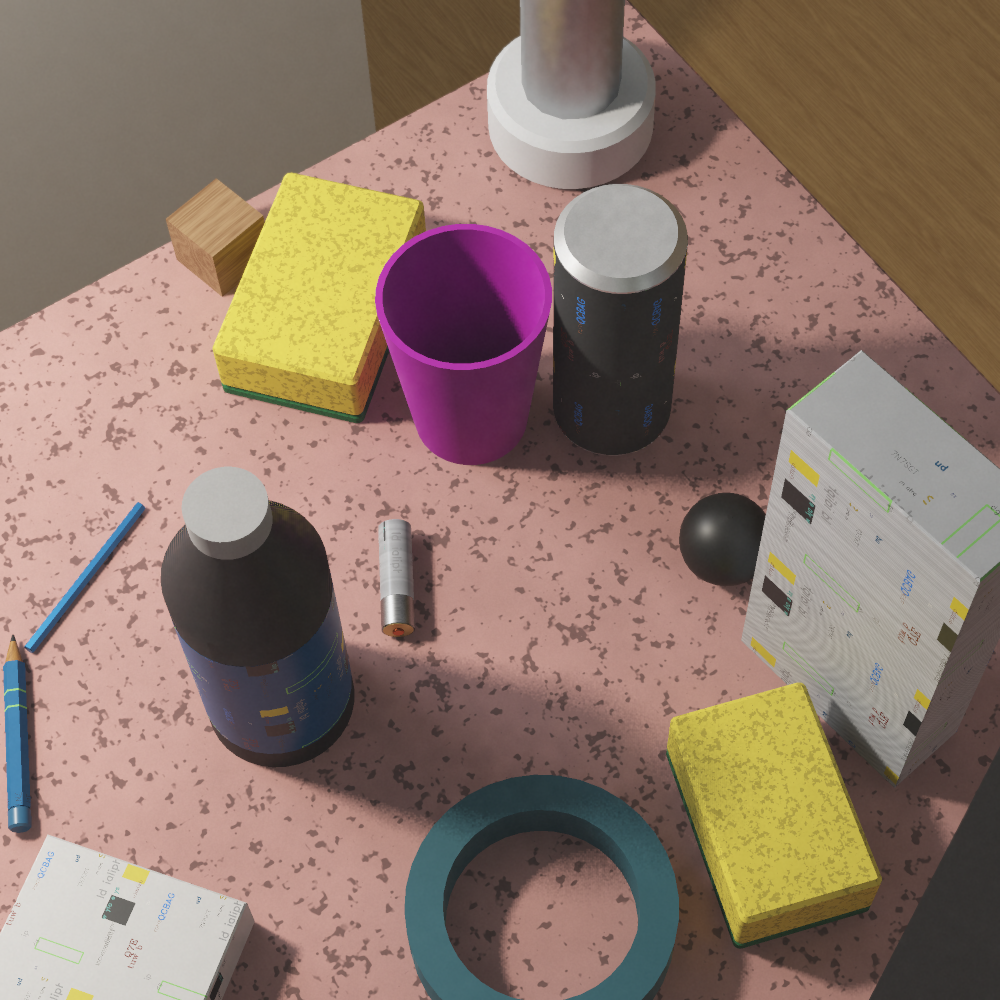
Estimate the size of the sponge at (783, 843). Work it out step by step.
Physical size ≈ 9.3 cm
Edge pixels: (733, 700), (812, 926)
Apparent size = √((812 - 733)² + (926 - 700)²) = 239 px
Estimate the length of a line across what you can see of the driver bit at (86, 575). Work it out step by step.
Physical size ≈ 8.2 cm
Edge pixels: (27, 650), (142, 504)
Apparent size = √((142 - 27)² + (650 - 504)²) = 186 px
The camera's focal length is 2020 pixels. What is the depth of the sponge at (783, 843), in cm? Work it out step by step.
Depth = focal length · physical size / apparent size = 2020 · 9.3 / 239 = 78.6 cm
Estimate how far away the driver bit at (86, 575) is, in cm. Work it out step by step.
Depth = focal length · physical size / apparent size = 2020 · 8.2 / 186 = 89.1 cm
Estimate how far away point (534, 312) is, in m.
0.853
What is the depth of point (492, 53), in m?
2.091
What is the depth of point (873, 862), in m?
0.769
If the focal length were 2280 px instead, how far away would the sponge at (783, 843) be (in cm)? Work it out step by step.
Depth = focal length · physical size / apparent size = 2280 · 9.3 / 239 = 88.7 cm
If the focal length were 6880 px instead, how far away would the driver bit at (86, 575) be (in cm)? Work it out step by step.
Depth = focal length · physical size / apparent size = 6880 · 8.2 / 186 = 303.3 cm
